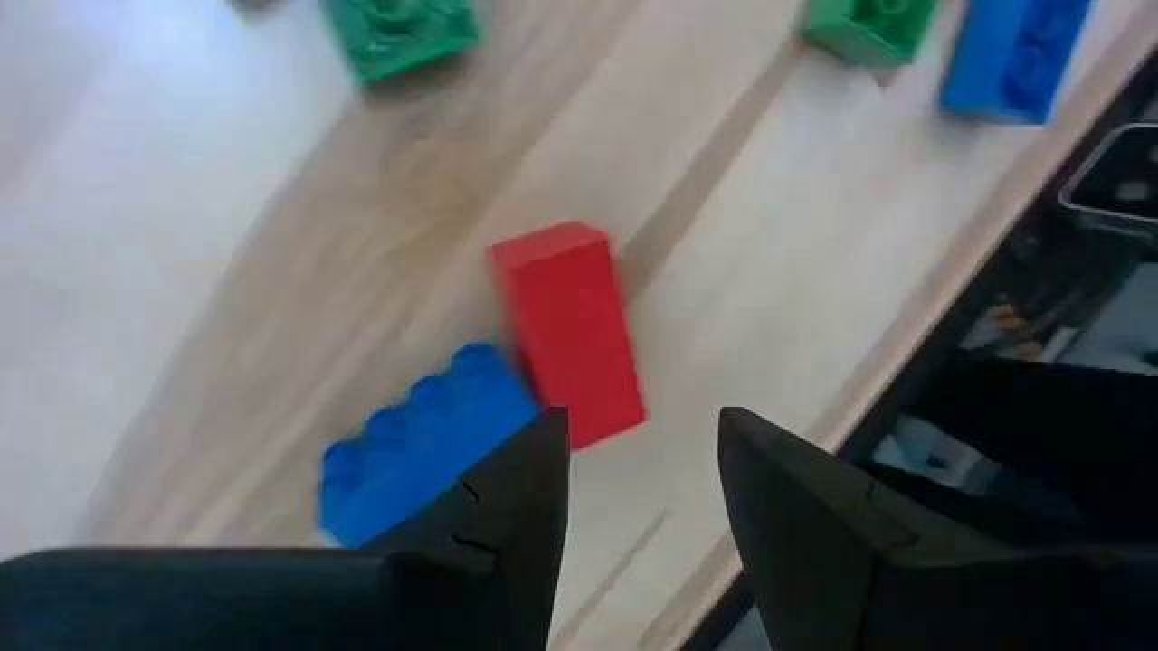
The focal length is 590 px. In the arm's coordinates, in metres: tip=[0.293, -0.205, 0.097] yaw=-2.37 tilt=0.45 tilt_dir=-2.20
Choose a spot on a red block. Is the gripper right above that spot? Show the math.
Red block: at (570, 330)
Going straight down, the gripper lands at: (528, 348)
Offset right in the image: about 0.012 m
Offset up in the image: about 0.005 m
Image right, in the arm's axes = (cos(yaw), sin(yaw)) = (cos(-2.37), sin(-2.37)) = (-0.717, -0.697)
Image up, in the arm's axes = (-sin(yaw), cos(yaw)) = (0.697, -0.717)
Move = offset right * image right + offset up * image up = 0.012 * (-0.717, -0.697) + 0.005 * (0.697, -0.717) = (-0.005, -0.012) m
New position = tip + move = (0.293, -0.205) + (-0.005, -0.012) = (0.288, -0.217) m
Distance to move = sqrt((-0.005)^2 + (-0.012)^2) = 0.013 m
Lined up (within 0.02 m)? 0.013 < 0.02, so yes
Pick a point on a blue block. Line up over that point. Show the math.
Blue block: at (422, 443)
Going straight down, the gripper lands at: (528, 348)
Offset right in the image: about -0.030 m
Offset up in the image: about -0.022 m
Image right, in the arm's axes = (cos(yaw), sin(yaw)) = (cos(-2.37), sin(-2.37)) = (-0.717, -0.697)
Image up, in the arm's axes = (-sin(yaw), cos(yaw)) = (0.697, -0.717)
Move = offset right * image right + offset up * image up = -0.030 * (-0.717, -0.697) + (-0.022) * (0.697, -0.717) = (0.006, 0.037) m
New position = tip + move = (0.293, -0.205) + (0.006, 0.037) = (0.299, -0.168) m
Distance to move = sqrt(0.006^2 + 0.037^2) = 0.037 m
Lined up before the move (within 0.02 m)? 0.037 >= 0.02, so no
